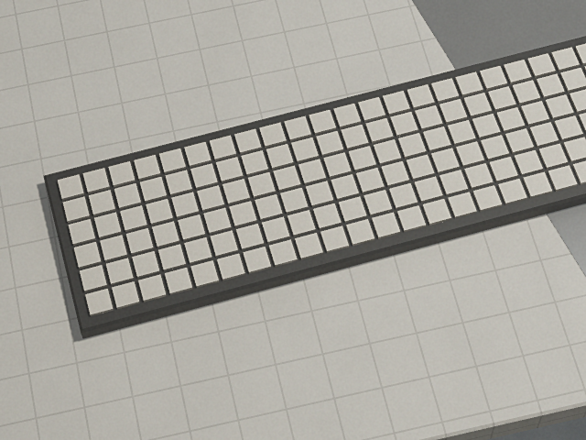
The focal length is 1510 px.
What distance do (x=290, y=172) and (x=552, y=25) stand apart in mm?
245

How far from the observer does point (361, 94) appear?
112.3cm

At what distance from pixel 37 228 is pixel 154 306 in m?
0.114

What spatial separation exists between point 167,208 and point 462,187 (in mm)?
213

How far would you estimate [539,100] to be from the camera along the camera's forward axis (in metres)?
1.117

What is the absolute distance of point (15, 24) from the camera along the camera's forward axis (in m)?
1.178

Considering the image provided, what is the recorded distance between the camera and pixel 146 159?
1099 mm

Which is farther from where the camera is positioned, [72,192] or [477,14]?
[477,14]

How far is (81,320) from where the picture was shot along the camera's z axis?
3.426 ft

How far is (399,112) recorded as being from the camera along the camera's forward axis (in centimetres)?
111.4

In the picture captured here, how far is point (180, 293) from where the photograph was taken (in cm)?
105.2

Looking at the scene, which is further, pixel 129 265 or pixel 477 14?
pixel 477 14

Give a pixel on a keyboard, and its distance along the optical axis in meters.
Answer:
(322, 187), 1.084 meters

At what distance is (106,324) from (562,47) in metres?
0.401

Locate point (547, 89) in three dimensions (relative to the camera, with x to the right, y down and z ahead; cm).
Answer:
(18.8, -9.7, 111.7)

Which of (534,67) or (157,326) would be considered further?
(534,67)

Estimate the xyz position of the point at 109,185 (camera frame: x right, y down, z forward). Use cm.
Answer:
(-13.3, -2.5, 109.3)

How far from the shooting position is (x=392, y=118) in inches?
43.66
